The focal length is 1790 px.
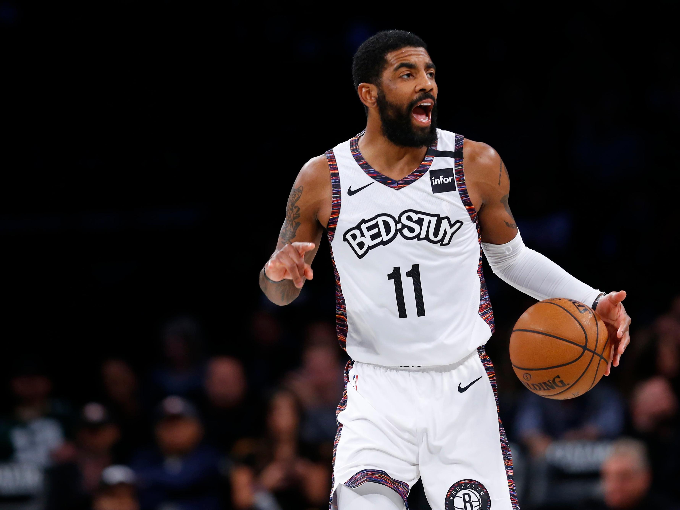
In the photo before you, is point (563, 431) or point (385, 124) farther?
point (563, 431)

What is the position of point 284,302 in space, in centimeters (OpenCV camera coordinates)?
(-25, 22, 808)

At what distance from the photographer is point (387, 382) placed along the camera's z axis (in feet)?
25.5

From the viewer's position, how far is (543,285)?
833cm

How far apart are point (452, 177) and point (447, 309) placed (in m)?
0.59

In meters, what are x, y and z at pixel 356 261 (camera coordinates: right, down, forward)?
(0.07, 0.03, 7.88)

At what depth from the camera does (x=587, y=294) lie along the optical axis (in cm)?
817

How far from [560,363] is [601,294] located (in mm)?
654

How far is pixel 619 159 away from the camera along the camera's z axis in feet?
64.8

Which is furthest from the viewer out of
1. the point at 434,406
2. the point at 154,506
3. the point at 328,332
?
the point at 328,332

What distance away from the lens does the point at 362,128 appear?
19.2 meters

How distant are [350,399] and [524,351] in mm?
798

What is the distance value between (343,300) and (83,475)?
23.8ft

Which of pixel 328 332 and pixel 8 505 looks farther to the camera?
pixel 328 332

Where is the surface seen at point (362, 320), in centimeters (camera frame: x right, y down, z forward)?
(10, 29, 786)

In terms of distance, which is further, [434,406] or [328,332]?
[328,332]

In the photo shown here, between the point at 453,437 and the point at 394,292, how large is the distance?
684 mm

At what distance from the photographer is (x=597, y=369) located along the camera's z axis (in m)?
7.68

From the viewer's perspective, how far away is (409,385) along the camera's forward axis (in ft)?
25.3

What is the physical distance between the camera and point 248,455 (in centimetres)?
1447

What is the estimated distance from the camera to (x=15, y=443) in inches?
626

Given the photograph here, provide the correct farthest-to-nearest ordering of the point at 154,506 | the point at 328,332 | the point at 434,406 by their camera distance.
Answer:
1. the point at 328,332
2. the point at 154,506
3. the point at 434,406

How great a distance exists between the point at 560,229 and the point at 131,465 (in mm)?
5704
